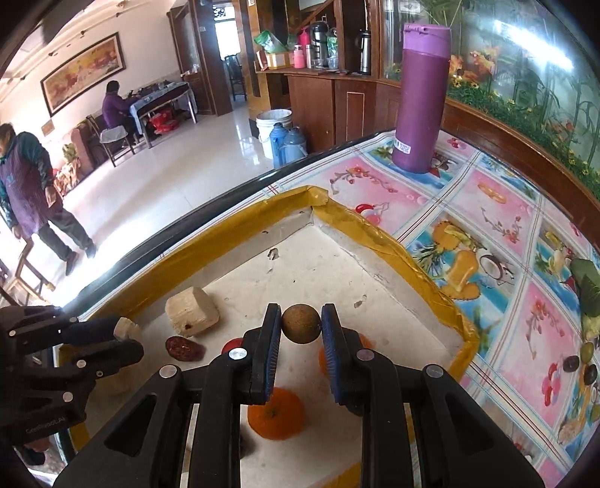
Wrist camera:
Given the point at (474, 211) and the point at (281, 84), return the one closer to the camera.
The point at (474, 211).

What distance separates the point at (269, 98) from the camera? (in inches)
64.4 inches.

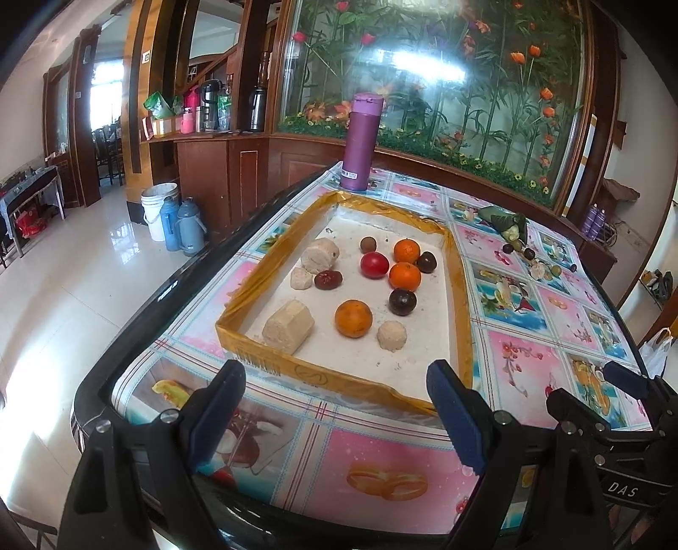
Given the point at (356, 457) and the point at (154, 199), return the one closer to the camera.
The point at (356, 457).

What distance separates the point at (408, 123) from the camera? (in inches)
45.8 inches.

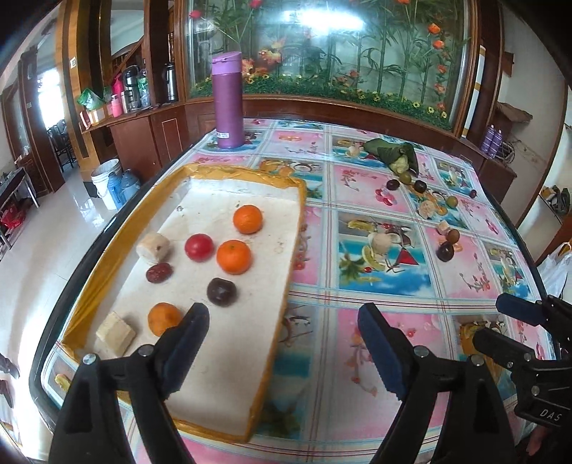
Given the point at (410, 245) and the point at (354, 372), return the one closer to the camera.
The point at (354, 372).

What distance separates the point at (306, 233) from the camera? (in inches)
10.6 inches.

